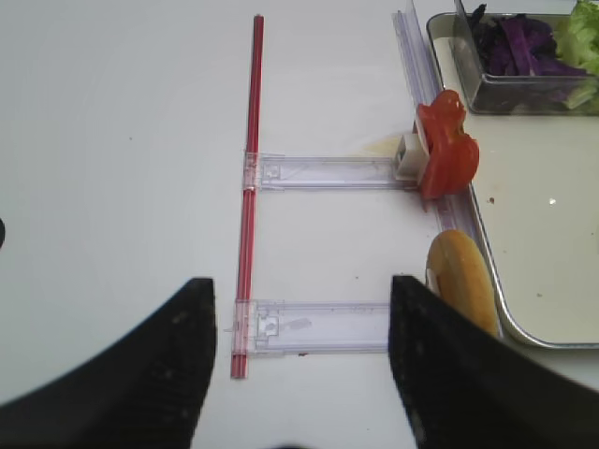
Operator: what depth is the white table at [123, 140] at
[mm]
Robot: Approximately 426 mm
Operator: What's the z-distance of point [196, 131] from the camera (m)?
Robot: Approximately 0.434 m
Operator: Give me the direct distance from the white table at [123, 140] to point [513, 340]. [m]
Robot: Approximately 0.365 m
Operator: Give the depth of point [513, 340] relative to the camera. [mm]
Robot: Approximately 330 mm
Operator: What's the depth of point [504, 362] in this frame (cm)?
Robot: Approximately 7.6 cm
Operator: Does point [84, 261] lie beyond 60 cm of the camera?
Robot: No
